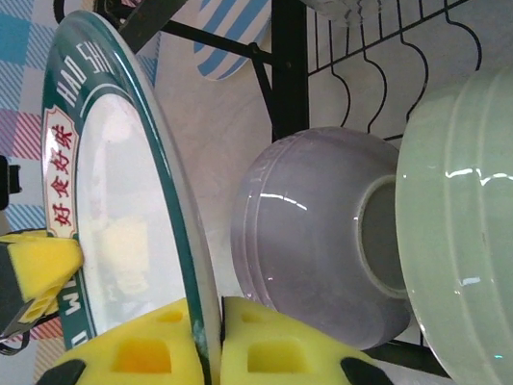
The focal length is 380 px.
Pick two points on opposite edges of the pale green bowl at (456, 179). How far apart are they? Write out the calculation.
True span ≈ 12.2 cm
Opposite edges: (456, 86), (456, 381)
Span in pixels = 381 − 86 = 295 px
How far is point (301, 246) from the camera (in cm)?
21.5
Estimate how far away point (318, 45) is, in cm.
39.0
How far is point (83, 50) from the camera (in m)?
0.141
